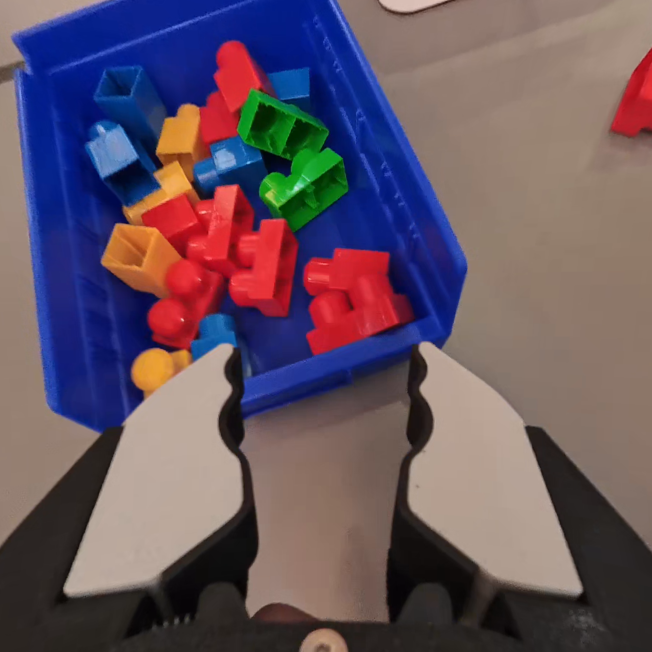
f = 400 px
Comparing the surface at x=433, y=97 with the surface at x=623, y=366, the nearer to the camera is the surface at x=623, y=366.
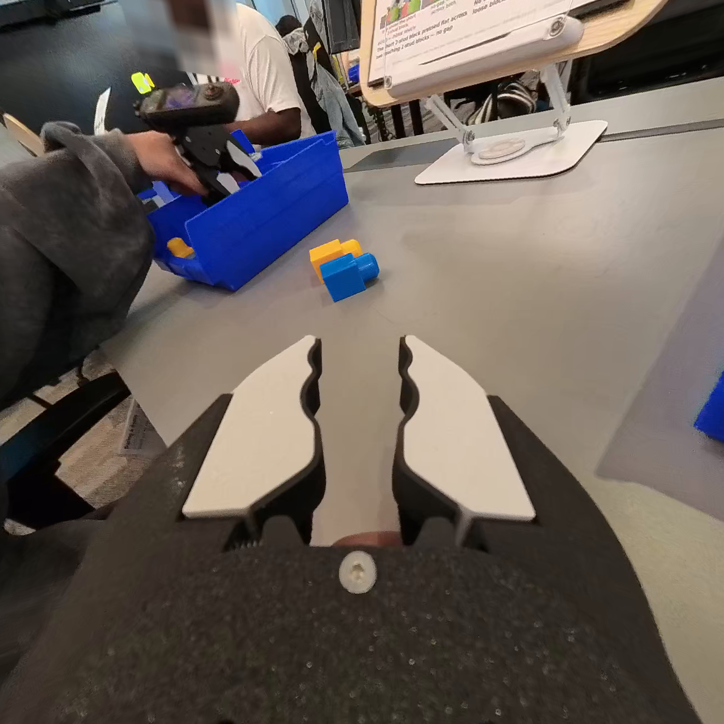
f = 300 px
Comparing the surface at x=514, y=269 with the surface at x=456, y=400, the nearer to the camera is the surface at x=456, y=400.
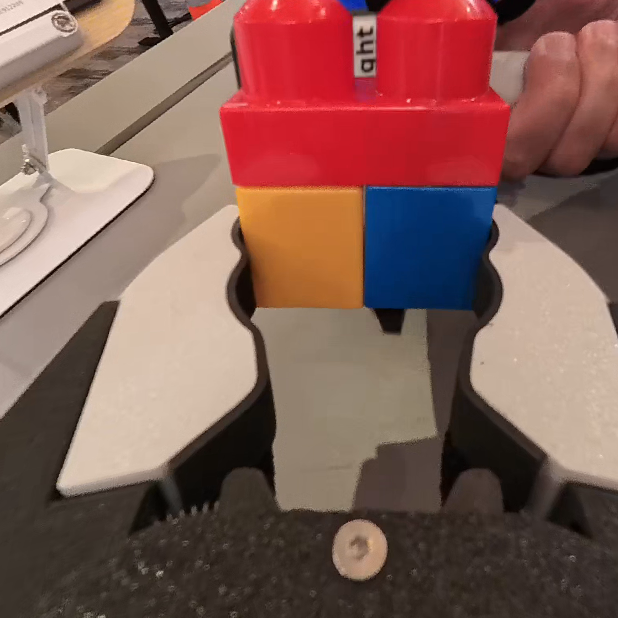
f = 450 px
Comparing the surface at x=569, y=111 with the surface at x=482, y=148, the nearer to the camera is the surface at x=482, y=148.
